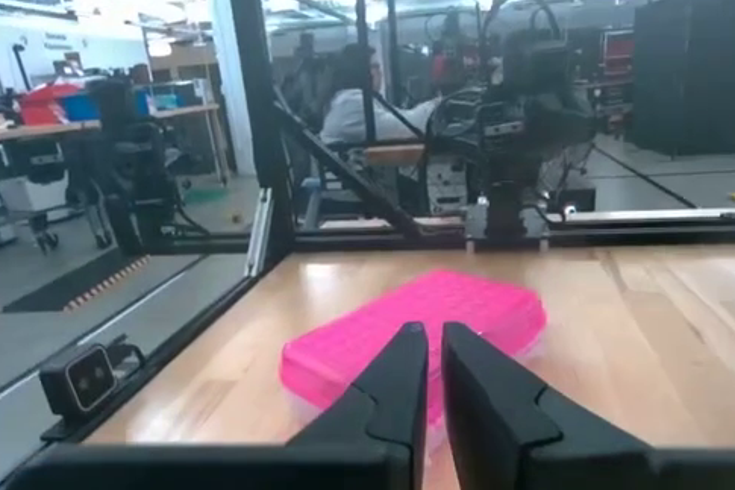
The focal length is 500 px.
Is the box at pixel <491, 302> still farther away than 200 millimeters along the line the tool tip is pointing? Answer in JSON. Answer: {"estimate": true}
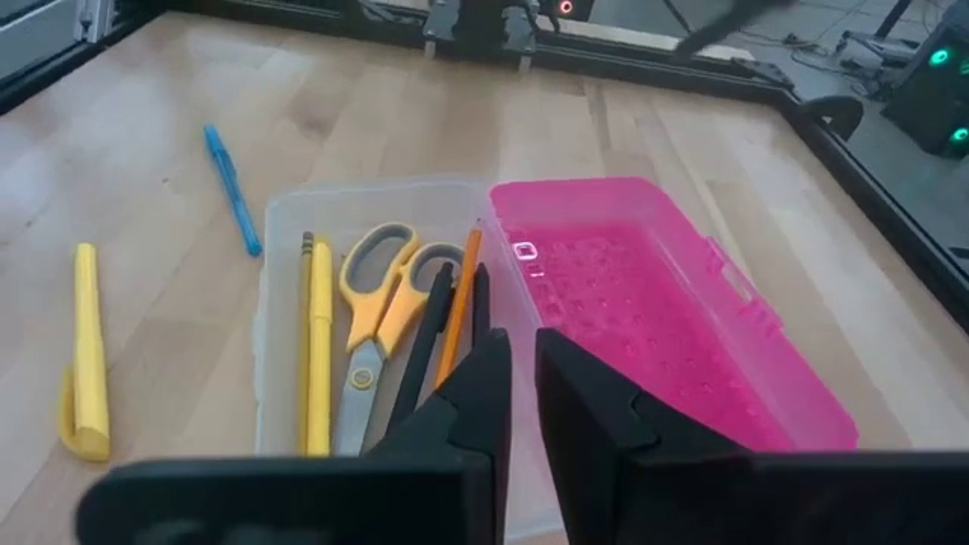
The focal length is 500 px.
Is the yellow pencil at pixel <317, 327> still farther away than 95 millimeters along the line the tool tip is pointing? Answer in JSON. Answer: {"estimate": true}
